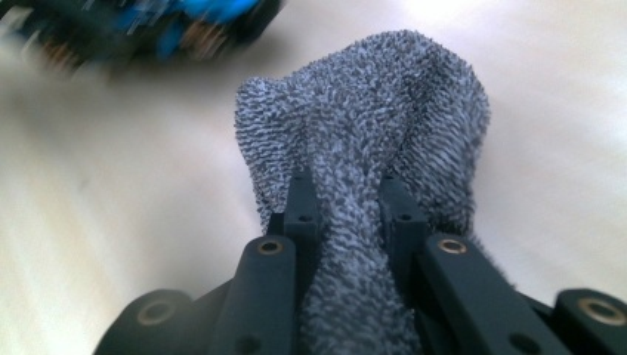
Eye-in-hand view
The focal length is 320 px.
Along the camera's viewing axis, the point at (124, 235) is fifteen centimetres out.
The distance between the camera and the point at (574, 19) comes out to seventeen centimetres.
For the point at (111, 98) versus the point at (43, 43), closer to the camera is the point at (43, 43).
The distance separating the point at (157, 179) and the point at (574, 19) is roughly twenty-four centimetres.
